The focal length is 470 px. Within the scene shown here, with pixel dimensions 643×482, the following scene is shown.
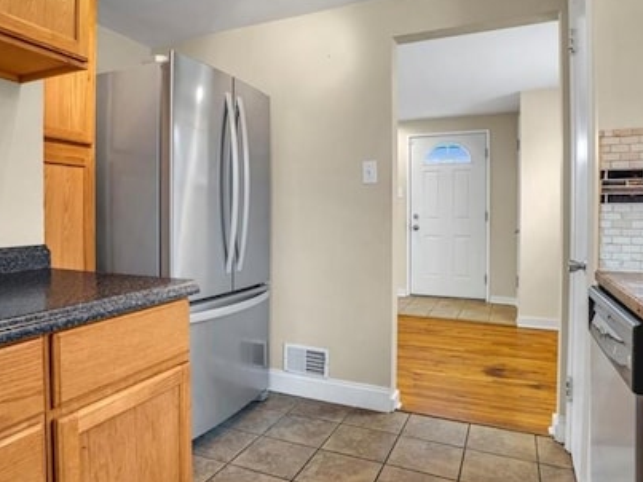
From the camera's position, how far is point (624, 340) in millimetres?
1163

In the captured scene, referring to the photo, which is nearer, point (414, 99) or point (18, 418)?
point (18, 418)

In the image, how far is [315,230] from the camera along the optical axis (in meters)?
2.80

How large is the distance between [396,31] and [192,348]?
1961mm

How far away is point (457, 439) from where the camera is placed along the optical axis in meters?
2.37

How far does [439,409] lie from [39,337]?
7.61ft

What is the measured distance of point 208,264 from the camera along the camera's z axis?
7.38ft

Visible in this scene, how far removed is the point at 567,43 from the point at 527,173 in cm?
258

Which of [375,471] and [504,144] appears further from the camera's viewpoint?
[504,144]

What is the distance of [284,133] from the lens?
283cm

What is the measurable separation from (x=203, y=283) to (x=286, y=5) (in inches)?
64.0

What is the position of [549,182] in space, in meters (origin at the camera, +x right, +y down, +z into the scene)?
(2.07, -0.55, 4.62)

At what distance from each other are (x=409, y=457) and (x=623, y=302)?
1260 mm

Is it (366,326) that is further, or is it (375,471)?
(366,326)

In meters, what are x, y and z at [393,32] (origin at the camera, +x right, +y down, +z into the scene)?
(0.38, -1.13, 2.60)

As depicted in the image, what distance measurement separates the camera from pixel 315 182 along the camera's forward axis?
2790 millimetres

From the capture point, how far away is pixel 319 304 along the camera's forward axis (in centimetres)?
280

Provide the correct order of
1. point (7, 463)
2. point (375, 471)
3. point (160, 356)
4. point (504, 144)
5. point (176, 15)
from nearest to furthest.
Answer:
point (7, 463), point (160, 356), point (375, 471), point (176, 15), point (504, 144)

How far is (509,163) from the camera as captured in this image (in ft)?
18.7

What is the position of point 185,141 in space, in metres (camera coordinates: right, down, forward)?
(-0.63, -0.46, 2.11)

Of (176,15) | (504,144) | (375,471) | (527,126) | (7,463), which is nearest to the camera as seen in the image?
(7,463)

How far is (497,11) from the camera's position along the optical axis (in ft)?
7.97

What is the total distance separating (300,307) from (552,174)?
3.01 metres
